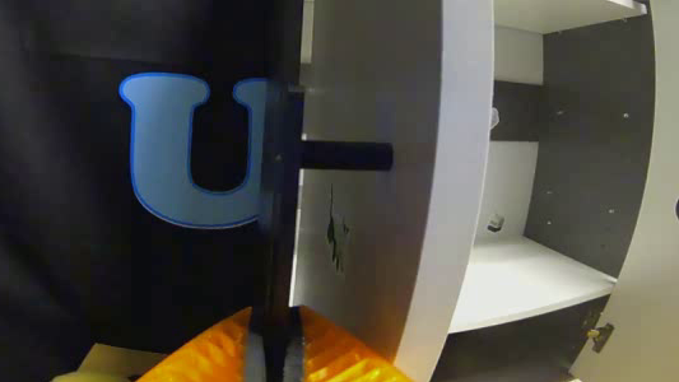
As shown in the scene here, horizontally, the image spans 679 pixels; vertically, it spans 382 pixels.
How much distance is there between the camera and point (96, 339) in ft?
2.02

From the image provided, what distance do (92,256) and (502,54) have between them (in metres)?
0.80

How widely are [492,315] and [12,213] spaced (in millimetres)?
728

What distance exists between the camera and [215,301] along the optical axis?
0.69 m

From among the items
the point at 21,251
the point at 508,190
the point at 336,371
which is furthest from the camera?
the point at 508,190

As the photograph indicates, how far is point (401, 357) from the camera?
10.9 centimetres

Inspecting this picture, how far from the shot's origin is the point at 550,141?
0.66 meters

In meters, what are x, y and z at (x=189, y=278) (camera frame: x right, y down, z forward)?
(-0.253, 0.182, 0.665)

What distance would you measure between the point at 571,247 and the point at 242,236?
1.833 ft

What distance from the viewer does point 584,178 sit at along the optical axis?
22.82 inches

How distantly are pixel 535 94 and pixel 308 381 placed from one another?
72.9 cm

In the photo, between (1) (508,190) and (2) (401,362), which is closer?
(2) (401,362)

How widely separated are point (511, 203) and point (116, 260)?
70.3 centimetres

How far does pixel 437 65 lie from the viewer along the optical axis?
9.1cm

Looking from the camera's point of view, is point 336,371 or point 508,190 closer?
point 336,371

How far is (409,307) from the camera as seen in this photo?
106 millimetres

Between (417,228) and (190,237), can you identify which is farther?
(190,237)

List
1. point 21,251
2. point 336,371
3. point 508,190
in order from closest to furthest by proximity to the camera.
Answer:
point 336,371 → point 21,251 → point 508,190

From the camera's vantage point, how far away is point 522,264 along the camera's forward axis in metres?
0.61

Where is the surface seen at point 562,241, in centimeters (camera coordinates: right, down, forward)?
(38.4, 11.4, 62.8)

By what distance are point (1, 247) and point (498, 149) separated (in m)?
0.89

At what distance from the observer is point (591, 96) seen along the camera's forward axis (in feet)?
1.79

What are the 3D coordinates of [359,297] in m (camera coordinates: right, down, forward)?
(0.008, 0.045, 0.146)
